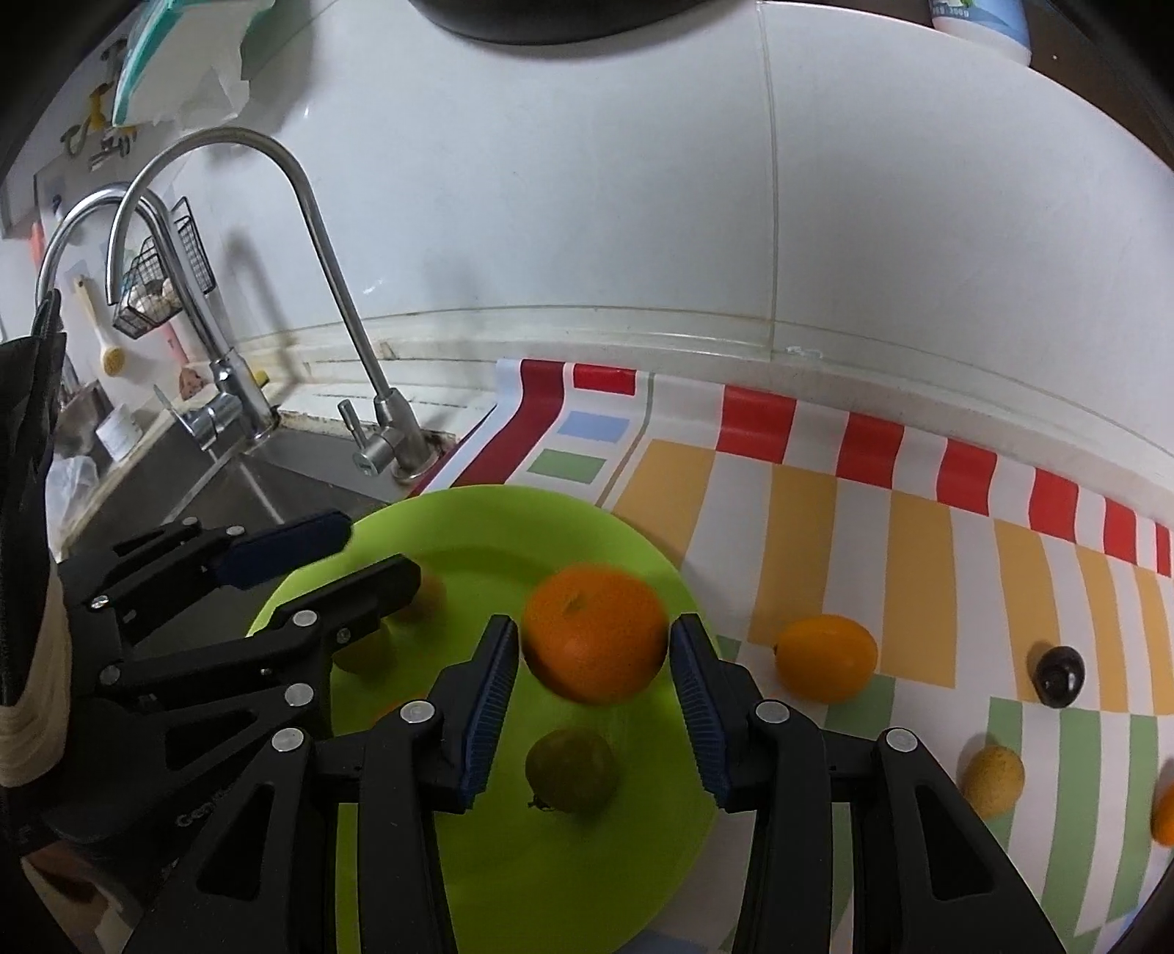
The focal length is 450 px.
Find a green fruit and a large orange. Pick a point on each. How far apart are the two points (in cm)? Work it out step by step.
Green fruit: at (569, 767), depth ~ 11.8 cm
Large orange: at (595, 631), depth ~ 10.3 cm
Gap in the image plane ~ 4.9 cm
Depth gap = 11.8 - 10.3 = 1.5 cm
Straight-line distance = sqrt(gap in the image plane**2 + depth gap**2) = sqrt(4.9**2 + 1.5**2) = 5.1 cm
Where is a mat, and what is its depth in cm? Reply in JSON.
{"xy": [808, 514], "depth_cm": 20.6}
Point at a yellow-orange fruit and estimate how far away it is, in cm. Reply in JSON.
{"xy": [826, 657], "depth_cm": 13.2}
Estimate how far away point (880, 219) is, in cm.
15.5
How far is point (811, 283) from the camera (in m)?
0.20
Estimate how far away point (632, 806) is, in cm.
11.8
